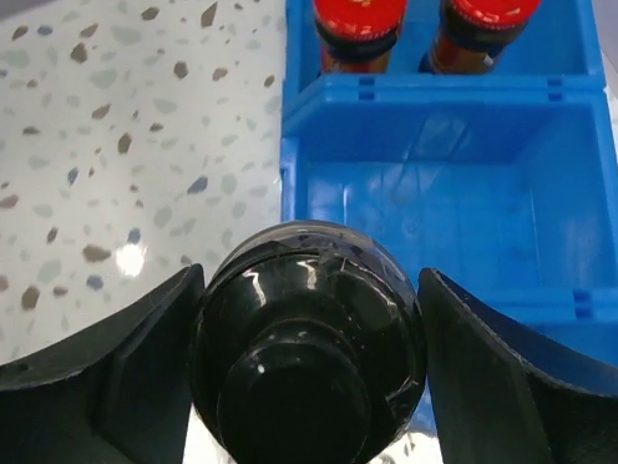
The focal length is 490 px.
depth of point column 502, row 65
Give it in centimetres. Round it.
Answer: It's about 46 cm away.
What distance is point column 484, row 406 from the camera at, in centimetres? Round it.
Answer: 9 cm from the camera.
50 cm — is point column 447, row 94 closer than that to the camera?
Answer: Yep.
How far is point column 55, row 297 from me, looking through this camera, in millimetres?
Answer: I'd say 430 mm.
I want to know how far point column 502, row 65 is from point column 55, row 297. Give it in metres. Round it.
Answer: Close to 0.46 m.
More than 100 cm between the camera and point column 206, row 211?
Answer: Nope.
